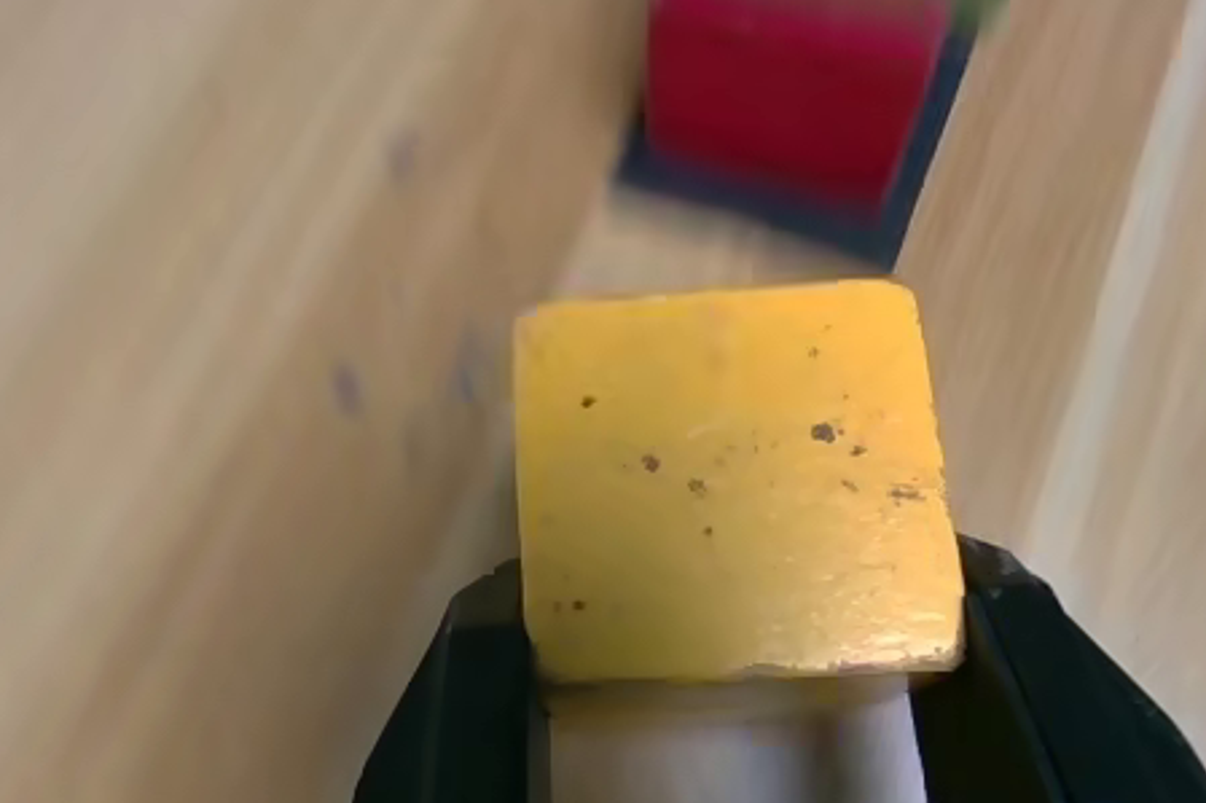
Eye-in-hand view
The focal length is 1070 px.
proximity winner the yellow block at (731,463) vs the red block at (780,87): the yellow block
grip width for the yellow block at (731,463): 1.7 inches
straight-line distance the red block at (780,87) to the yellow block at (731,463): 3.1 inches
